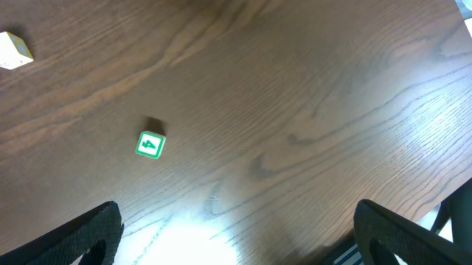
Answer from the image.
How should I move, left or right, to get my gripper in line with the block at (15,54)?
Horizontally, the block at (15,54) is offset from the gripper to the left.

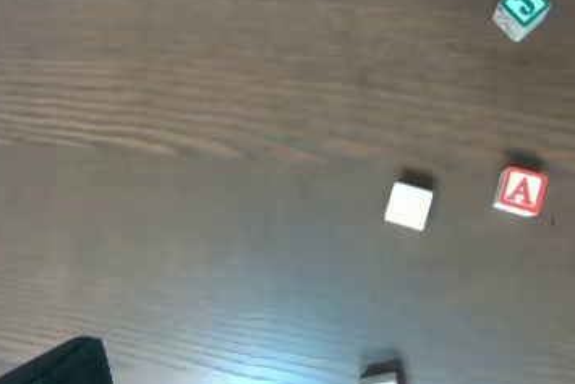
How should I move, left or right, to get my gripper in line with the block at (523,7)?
Horizontally, the block at (523,7) is offset from the gripper to the right.

